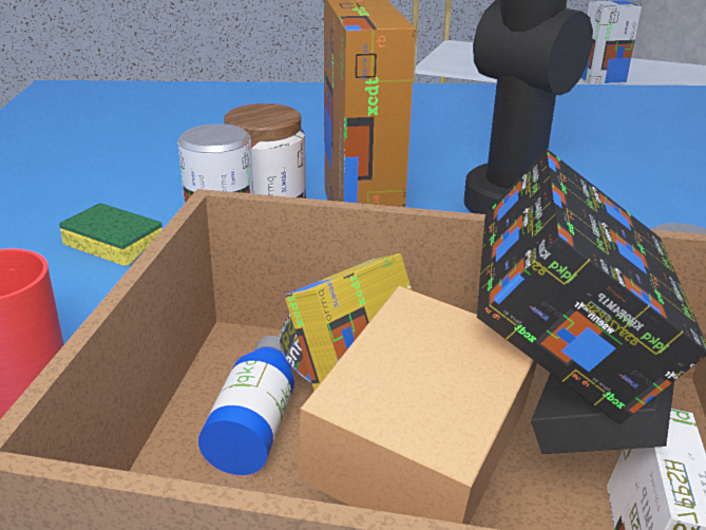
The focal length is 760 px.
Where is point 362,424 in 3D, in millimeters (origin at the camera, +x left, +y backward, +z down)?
(-5, -367, 77)

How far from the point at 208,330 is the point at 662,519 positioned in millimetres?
366

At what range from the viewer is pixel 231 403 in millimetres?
480

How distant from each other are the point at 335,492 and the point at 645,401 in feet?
0.547

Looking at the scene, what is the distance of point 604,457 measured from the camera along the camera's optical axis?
1.673 ft

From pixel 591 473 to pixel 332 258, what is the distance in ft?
0.780

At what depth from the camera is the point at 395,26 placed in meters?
0.647

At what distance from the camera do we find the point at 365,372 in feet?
1.297

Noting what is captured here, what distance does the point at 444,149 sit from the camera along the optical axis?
0.994m

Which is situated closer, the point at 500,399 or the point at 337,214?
the point at 500,399

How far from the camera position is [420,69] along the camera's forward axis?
175.4 cm

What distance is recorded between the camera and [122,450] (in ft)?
1.563

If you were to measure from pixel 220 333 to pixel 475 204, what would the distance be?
1.082 ft

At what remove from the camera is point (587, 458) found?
1.669 feet

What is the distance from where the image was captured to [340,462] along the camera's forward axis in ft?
1.250

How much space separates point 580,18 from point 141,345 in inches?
20.04

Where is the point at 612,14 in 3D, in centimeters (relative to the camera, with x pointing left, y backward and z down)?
(-54.1, -158.3, -52.2)

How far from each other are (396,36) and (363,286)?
268mm

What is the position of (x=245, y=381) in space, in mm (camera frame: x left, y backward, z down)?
(71, -499, 77)
